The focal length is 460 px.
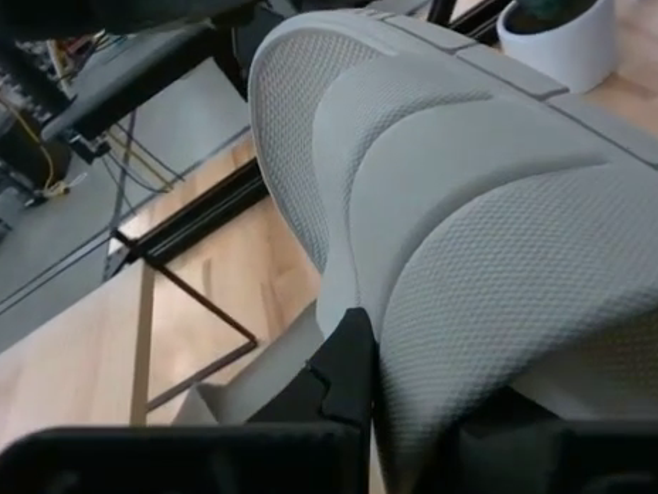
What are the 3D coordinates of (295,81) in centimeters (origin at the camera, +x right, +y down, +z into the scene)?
(-0.9, -4.6, 12.9)

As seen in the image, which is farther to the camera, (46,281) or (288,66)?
(46,281)

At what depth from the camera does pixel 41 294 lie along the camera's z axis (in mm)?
2803

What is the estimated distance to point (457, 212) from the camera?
7.0 centimetres

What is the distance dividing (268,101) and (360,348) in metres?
0.09

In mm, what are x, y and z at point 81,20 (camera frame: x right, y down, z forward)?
(-90, -82, 167)

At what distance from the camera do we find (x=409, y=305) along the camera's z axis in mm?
72

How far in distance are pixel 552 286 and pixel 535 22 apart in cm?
47.7

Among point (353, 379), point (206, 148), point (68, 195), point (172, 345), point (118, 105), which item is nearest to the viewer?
point (353, 379)

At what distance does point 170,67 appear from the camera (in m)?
0.85

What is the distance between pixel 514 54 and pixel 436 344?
17.73 inches

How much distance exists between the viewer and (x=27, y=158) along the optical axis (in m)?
3.62

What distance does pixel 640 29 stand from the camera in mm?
443

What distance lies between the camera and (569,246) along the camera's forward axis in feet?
0.20

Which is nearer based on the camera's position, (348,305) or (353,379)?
(353,379)

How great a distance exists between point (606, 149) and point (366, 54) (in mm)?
62

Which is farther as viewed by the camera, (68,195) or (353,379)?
(68,195)

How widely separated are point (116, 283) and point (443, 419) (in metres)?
0.34

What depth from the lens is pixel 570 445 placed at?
0.116 ft

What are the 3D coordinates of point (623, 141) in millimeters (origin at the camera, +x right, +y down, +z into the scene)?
(51, -18, 79)

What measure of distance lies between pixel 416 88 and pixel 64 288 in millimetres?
3060

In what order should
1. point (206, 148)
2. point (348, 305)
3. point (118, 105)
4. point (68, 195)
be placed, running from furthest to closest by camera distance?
point (68, 195)
point (206, 148)
point (118, 105)
point (348, 305)

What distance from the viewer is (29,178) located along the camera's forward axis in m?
3.65
